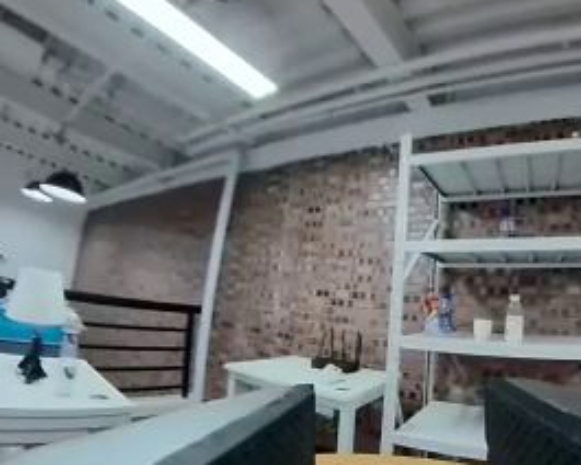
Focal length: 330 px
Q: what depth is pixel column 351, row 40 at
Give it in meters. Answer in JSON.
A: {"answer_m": 2.260}
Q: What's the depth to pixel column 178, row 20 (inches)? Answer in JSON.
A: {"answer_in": 63.0}
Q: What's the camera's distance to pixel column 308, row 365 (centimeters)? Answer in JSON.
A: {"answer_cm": 204.9}
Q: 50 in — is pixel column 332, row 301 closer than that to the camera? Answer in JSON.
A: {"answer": false}
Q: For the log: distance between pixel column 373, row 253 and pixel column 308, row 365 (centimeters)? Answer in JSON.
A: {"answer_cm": 90.6}
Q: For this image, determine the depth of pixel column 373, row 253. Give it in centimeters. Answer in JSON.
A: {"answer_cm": 235.8}
